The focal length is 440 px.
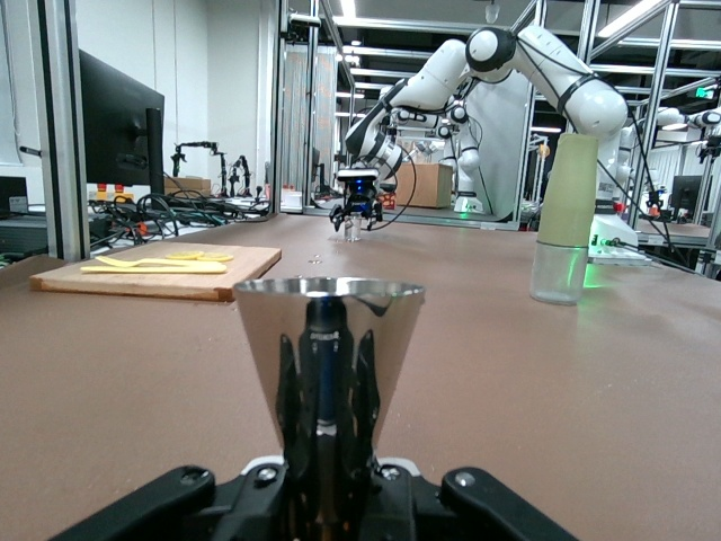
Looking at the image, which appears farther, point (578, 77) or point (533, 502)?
point (578, 77)

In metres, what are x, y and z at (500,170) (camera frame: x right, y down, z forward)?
(0.910, -0.701, 2.910)

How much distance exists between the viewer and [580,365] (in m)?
0.394

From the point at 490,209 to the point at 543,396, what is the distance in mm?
2901

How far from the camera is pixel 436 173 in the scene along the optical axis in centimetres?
332.9

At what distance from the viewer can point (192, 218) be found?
4.356 feet

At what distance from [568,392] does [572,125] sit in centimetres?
84.8

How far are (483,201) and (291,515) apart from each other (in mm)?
3182

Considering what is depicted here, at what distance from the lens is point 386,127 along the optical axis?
1.461m

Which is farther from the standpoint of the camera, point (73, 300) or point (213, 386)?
point (73, 300)

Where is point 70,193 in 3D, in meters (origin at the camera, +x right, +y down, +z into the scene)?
(-0.426, -0.119, 0.625)

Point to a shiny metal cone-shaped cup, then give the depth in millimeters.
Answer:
[328,372], 97 millimeters

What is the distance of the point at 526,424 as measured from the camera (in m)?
0.287

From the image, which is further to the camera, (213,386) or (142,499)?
(213,386)

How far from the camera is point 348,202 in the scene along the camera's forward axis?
3.810 ft

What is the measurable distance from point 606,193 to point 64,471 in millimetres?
1146

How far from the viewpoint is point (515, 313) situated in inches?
21.76

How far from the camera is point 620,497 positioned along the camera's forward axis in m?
0.221
